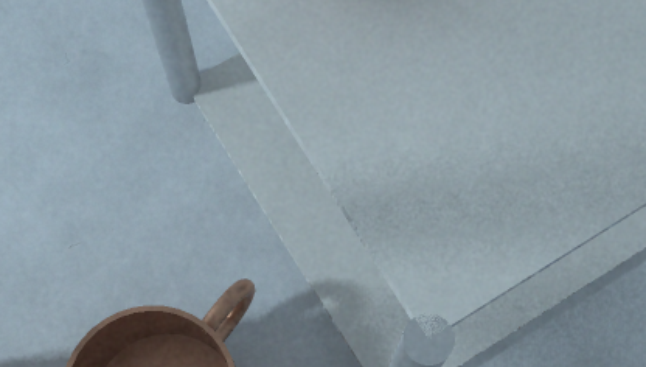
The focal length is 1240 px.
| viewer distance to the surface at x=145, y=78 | 77.7cm. |
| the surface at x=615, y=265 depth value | 73.5cm. |
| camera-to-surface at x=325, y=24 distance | 50.0cm. |
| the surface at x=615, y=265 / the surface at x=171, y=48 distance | 29.1cm. |
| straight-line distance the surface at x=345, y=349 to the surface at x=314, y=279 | 4.5cm. |
